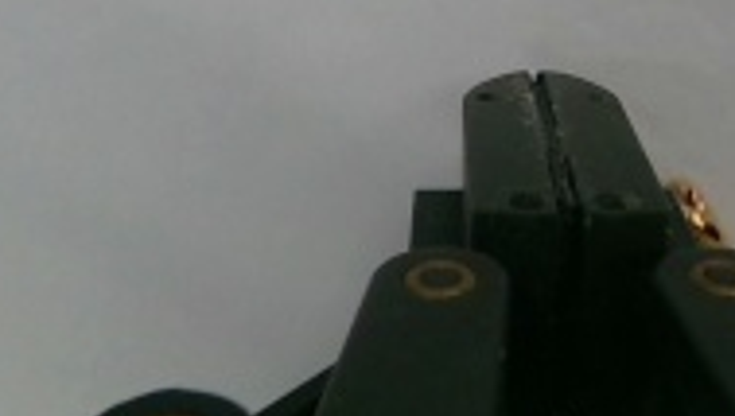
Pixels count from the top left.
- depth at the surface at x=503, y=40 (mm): 109
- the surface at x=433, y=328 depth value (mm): 67
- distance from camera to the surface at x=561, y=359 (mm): 81
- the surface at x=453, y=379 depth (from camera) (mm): 62
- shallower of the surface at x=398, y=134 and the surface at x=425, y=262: surface at x=425, y=262
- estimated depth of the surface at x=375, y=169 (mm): 114
